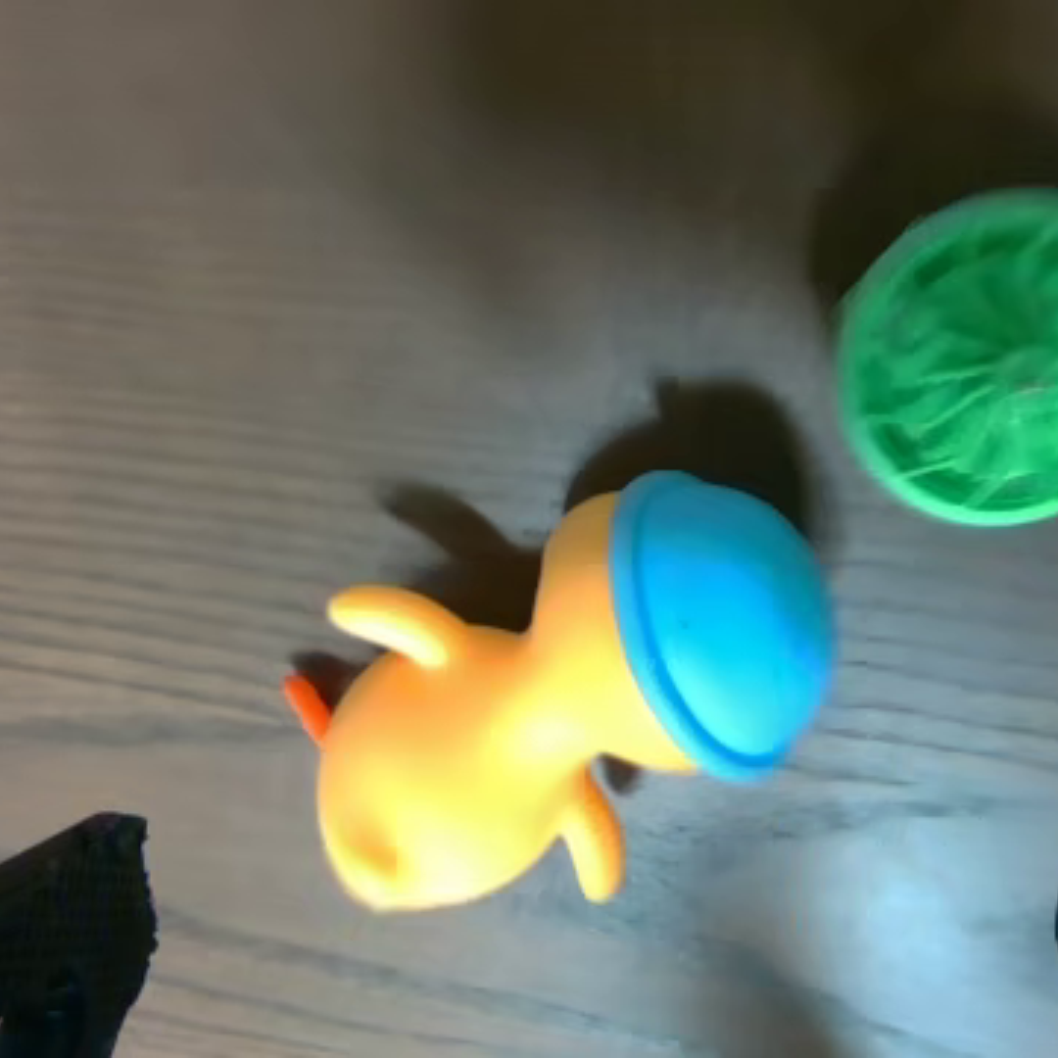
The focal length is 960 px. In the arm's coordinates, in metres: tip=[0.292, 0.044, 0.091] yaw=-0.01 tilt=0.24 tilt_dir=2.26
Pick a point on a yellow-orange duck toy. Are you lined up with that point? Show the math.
Yellow-orange duck toy: pixel (665, 671)
Where the gripper would land: (637, 663)
Offset right in the image ≈ 0.004 m
Offset up in the image ≈ -0.002 m
Image right, in the arm's axes = (cos(yaw), sin(yaw)) = (cos(-0.01), sin(-0.01)) = (1.000, -0.010)
Image up, in the arm's axes = (-sin(yaw), cos(yaw)) = (0.010, 1.000)
Move = offset right × image right + offset up × image up = 0.004 × (1.000, -0.010) + (-0.002) × (0.010, 1.000) = (0.004, -0.002) m
New position = tip + move = (0.292, 0.044) + (0.004, -0.002) = (0.296, 0.042) m
Length of the move = √(0.004² + (-0.002)²) = 0.004 m
Lined up (within 0.02 m)? 0.004 < 0.02, so yes
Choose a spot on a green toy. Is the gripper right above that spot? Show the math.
Green toy: pixel (1012, 333)
Where the gripper would land: (637, 663)
Offset right in the image ≈ 0.054 m
Offset up in the image ≈ 0.049 m
Image right, in the arm's axes = (cos(yaw), sin(yaw)) = (cos(-0.01), sin(-0.01)) = (1.000, -0.010)
Image up, in the arm's axes = (-sin(yaw), cos(yaw)) = (0.010, 1.000)
Move = offset right × image right + offset up × image up = 0.054 × (1.000, -0.010) + 0.049 × (0.010, 1.000) = (0.054, 0.048) m
New position = tip + move = (0.292, 0.044) + (0.054, 0.048) = (0.346, 0.092) m
Length of the move = √(0.054² + 0.048²) = 0.072 m
Lined up (within 0.02 m)? 0.072 ≥ 0.02, so no
